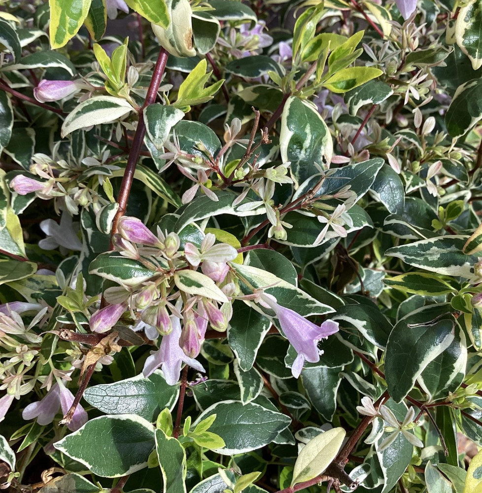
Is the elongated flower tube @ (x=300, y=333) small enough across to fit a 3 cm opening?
Yes
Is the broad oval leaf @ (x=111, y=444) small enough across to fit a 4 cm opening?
Yes
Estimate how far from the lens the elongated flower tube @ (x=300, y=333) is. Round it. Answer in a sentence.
The elongated flower tube @ (x=300, y=333) is at a depth of 15 cm.
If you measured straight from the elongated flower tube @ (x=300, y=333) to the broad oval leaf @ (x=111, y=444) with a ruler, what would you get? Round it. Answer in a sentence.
The 3D distance between the elongated flower tube @ (x=300, y=333) and the broad oval leaf @ (x=111, y=444) comes to 6 cm.
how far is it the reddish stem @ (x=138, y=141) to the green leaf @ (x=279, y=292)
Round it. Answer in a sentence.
A straight line from the reddish stem @ (x=138, y=141) to the green leaf @ (x=279, y=292) would be 5 cm long.
